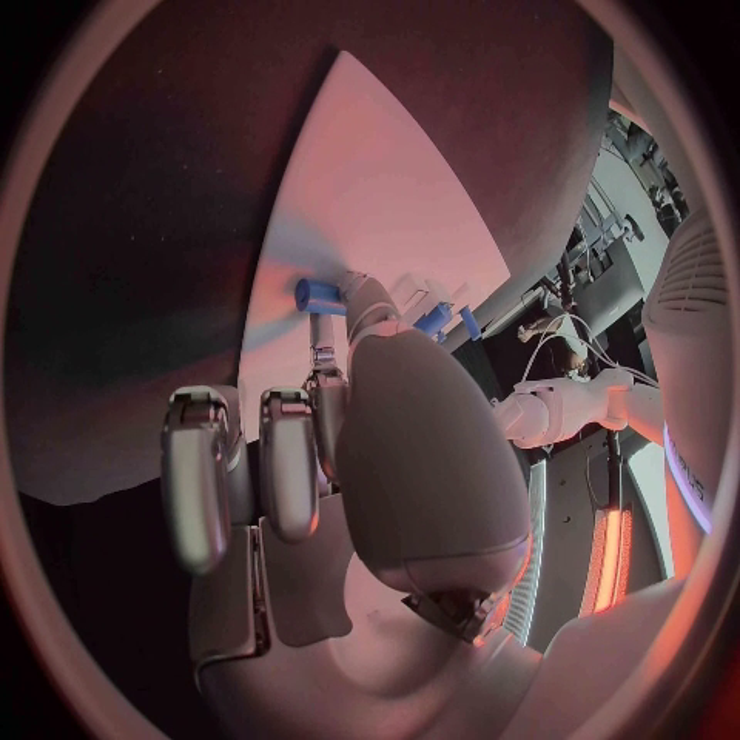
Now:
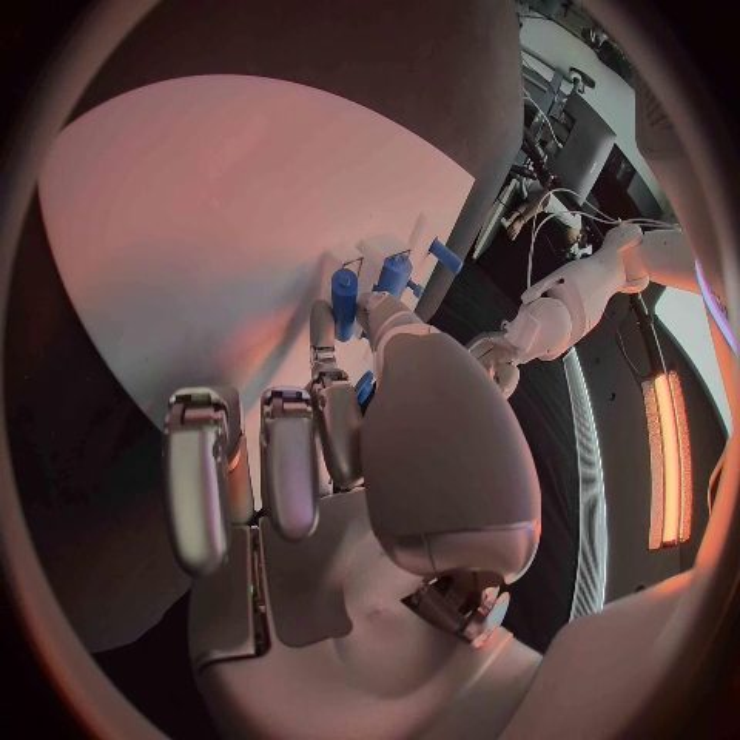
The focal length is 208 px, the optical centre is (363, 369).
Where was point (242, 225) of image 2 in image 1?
[387, 227]
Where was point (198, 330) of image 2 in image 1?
[324, 267]
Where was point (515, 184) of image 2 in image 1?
[540, 292]
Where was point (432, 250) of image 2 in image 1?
[461, 312]
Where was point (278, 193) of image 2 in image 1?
[411, 224]
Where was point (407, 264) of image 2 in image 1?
[448, 314]
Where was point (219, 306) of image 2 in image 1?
[344, 263]
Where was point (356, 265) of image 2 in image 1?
[421, 295]
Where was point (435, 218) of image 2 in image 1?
[474, 290]
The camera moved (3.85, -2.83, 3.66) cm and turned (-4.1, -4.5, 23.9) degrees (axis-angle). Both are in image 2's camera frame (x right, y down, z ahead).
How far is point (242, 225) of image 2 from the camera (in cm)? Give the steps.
Match in image 1: (387, 227)
Lens distortion: too large to triangulate
Estimated depth ~ 6.4 cm
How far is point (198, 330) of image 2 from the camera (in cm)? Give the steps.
Match in image 1: (324, 267)
Lens distortion: too large to triangulate
Estimated depth ~ 7.1 cm
